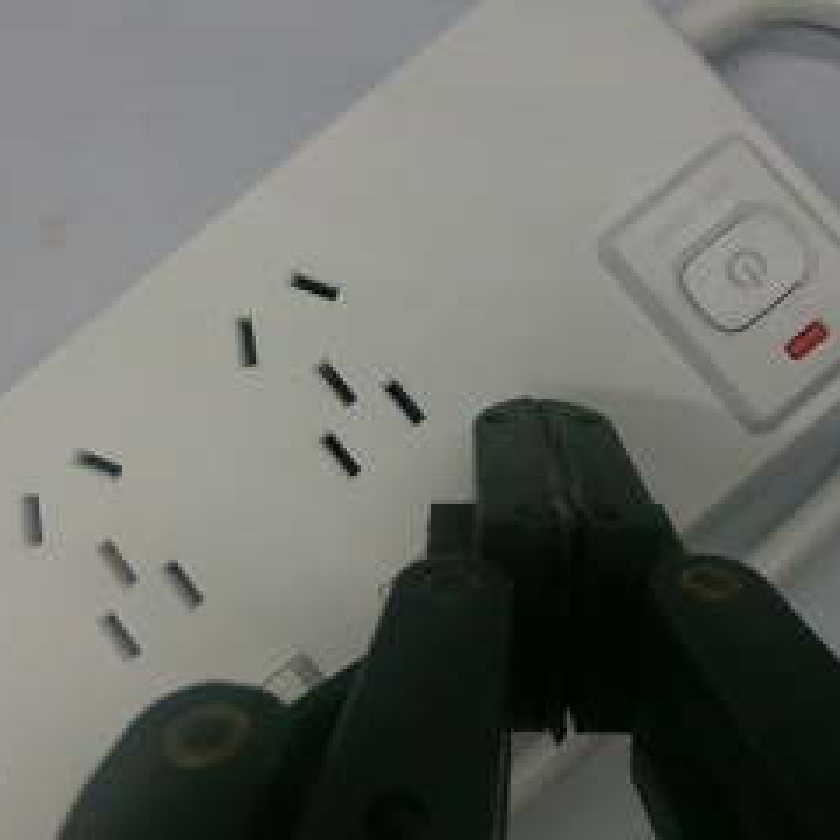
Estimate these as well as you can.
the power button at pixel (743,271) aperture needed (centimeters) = 1.2
